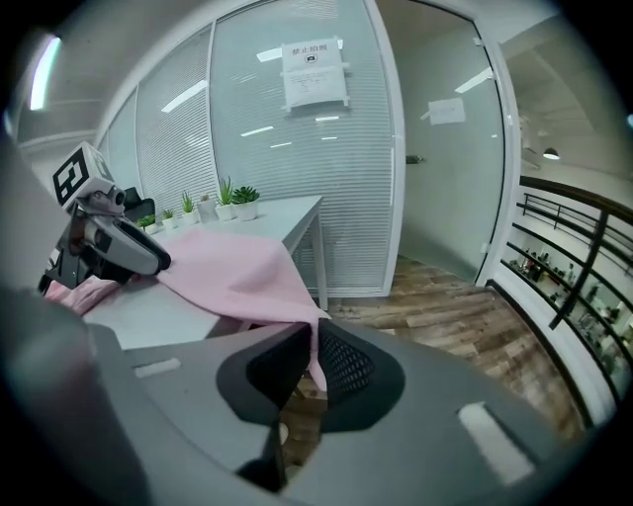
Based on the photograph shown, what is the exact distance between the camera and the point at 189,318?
8.2cm

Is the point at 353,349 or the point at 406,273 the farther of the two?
the point at 406,273

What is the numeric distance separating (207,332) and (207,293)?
0.188 feet

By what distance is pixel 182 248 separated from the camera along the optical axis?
20.8 cm

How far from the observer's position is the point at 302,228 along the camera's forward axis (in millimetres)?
317

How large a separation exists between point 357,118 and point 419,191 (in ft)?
3.01

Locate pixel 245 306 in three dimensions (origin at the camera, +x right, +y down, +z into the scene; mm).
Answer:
(-56, 46, 105)

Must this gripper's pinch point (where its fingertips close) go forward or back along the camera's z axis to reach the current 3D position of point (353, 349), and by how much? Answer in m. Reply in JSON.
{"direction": "back", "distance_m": 0.041}

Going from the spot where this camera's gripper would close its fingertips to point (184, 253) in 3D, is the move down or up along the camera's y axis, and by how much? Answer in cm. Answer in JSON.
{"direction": "up", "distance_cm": 4.3}

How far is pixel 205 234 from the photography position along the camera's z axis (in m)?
0.25

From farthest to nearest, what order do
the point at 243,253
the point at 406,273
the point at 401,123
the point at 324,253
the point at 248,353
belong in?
the point at 406,273 > the point at 324,253 > the point at 401,123 > the point at 243,253 > the point at 248,353

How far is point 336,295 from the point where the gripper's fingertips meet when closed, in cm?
104.2

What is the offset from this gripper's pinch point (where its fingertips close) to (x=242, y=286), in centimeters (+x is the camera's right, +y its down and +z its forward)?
(-6.2, -1.7, 2.1)

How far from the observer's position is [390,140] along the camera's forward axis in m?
0.65

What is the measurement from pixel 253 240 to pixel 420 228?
152.8 cm

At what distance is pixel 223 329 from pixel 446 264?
1.64m

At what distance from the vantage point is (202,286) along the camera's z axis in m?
0.13

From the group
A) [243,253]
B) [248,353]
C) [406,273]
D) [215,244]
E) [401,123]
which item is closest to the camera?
[248,353]

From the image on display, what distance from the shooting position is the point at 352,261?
3.211 feet

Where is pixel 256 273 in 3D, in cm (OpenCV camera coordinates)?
(-6.0, 2.6, 14.0)

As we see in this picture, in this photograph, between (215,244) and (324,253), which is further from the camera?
(324,253)

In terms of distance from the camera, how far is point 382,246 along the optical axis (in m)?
0.91

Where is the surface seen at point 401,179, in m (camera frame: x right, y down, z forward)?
(0.456, -0.372, 0.716)

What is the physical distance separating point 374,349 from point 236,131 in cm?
111.2

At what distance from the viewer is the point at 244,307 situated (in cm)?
10.4

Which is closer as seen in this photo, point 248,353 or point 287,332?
point 248,353

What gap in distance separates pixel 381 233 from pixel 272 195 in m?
0.70
